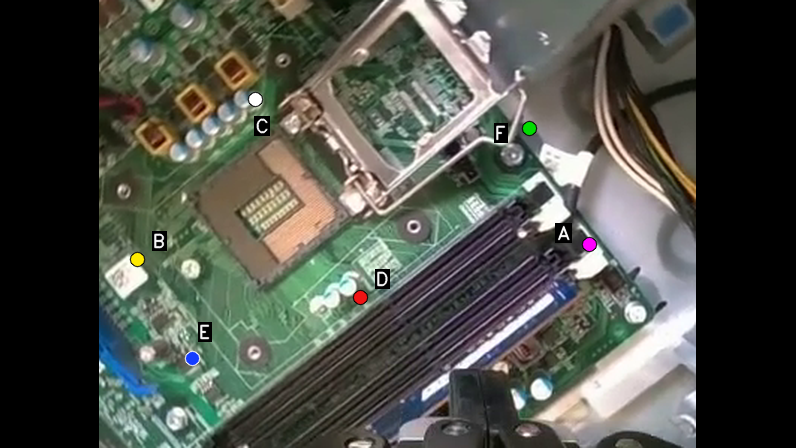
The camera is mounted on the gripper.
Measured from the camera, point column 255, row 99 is 0.212 m away.
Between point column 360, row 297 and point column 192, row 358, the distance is 0.066 m.
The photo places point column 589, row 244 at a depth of 0.190 m.
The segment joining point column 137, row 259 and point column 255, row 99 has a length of 0.073 m.
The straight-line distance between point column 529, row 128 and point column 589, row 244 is 0.051 m.
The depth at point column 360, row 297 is 0.215 m.
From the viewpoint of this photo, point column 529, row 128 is 0.215 m away.
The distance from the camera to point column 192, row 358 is 0.221 m.
